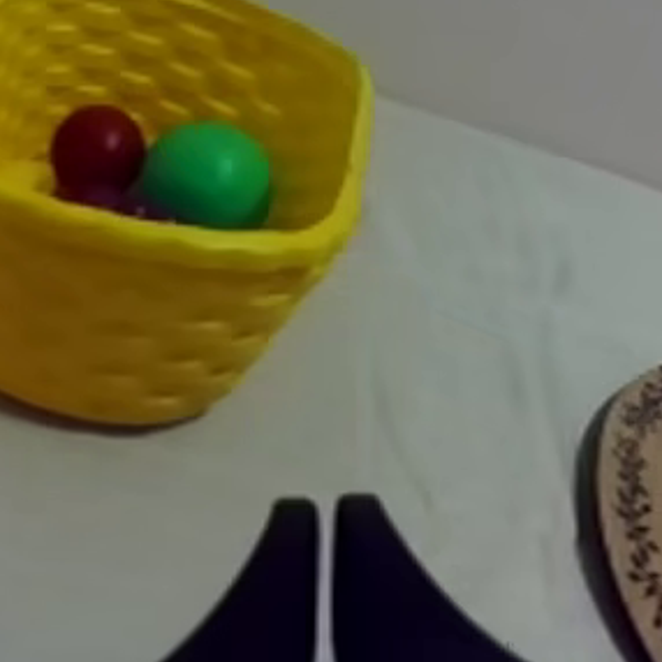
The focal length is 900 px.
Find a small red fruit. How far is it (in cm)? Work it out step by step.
Position in the image: (98, 146)
Edge pixels: (52, 146), (144, 146)
Size in pixels = 144 - 52 = 92 px
Actual size ≈ 4.6 cm
Depth = focal length * actual size / size in pixels = 900 * 4.6 / 92 = 45.0 cm
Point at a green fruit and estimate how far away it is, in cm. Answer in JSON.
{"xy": [207, 174], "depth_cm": 41.2}
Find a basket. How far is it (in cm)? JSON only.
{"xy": [109, 302], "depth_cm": 29.1}
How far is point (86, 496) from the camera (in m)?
0.324
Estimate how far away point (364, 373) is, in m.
0.431
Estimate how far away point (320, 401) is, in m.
0.407
